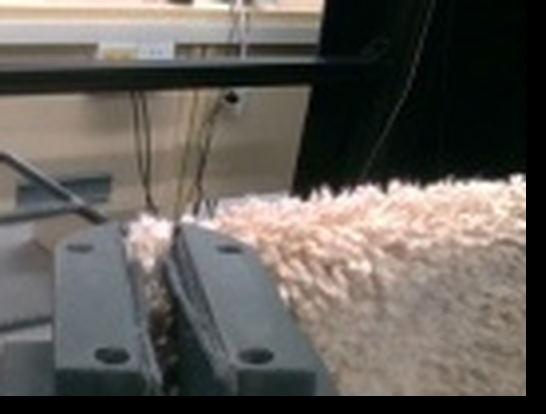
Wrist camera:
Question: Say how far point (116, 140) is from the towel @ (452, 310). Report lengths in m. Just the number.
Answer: 1.56

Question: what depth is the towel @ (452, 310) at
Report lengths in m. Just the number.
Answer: 0.15

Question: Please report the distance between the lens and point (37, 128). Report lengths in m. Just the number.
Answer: 1.54

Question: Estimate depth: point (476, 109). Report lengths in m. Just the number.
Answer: 1.68

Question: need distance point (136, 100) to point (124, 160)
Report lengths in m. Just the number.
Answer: 0.13

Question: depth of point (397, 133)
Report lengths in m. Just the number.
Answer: 1.62

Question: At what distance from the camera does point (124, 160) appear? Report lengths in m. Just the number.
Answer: 1.70

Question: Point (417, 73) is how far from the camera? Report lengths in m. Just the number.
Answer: 1.58

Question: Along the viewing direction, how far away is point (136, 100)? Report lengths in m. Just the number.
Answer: 1.64

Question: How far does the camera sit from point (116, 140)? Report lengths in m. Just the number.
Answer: 1.67

